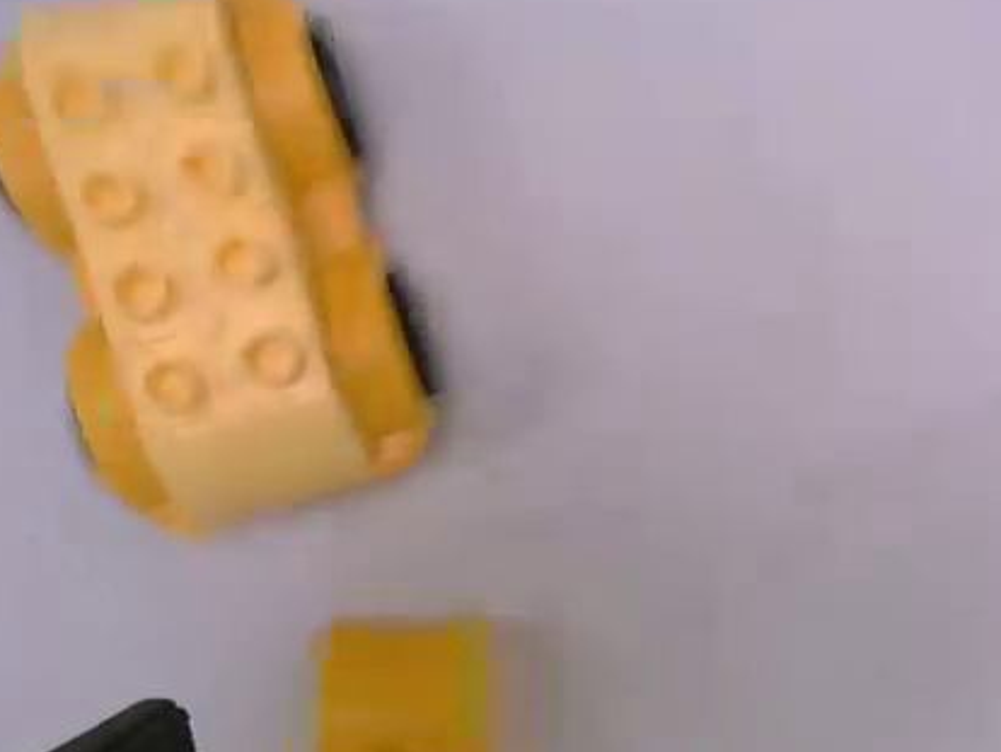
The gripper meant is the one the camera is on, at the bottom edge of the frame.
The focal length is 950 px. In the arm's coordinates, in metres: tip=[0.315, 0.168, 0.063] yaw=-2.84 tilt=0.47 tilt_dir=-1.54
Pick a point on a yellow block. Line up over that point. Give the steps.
Yellow block: pixel (402, 685)
Spot straight below the gripper: (584, 569)
Error right in the image ≈ -0.035 m
Error up in the image ≈ -0.016 m
Image right, in the arm's axes = (cos(yaw), sin(yaw)) = (cos(-2.84), sin(-2.84)) = (-0.955, -0.297)
Image up, in the arm's axes = (-sin(yaw), cos(yaw)) = (0.297, -0.955)
Move = error right × image right + error up × image up = -0.035 × (-0.955, -0.297) + (-0.016) × (0.297, -0.955) = (0.029, 0.026) m
Goal = tip + move = (0.315, 0.168) + (0.029, 0.026) = (0.344, 0.194) m
Length of the move = √(0.029² + 0.026²) = 0.039 m
Lined up already (within 0.02 m)? 0.039 ≥ 0.02, so no
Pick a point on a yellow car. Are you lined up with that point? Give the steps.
Yellow car: pixel (170, 141)
Spot straight below the gripper: (584, 569)
Error right in the image ≈ -0.068 m
Error up in the image ≈ 0.077 m
Image right, in the arm's axes = (cos(yaw), sin(yaw)) = (cos(-2.84), sin(-2.84)) = (-0.955, -0.297)
Image up, in the arm's axes = (-sin(yaw), cos(yaw)) = (0.297, -0.955)
Move = error right × image right + error up × image up = -0.068 × (-0.955, -0.297) + 0.077 × (0.297, -0.955) = (0.088, -0.053) m
Goal = tip + move = (0.315, 0.168) + (0.088, -0.053) = (0.403, 0.115) m
Length of the move = √(0.088² + (-0.053)²) = 0.103 m
Lined up (within 0.02 m)? 0.103 ≥ 0.02, so no
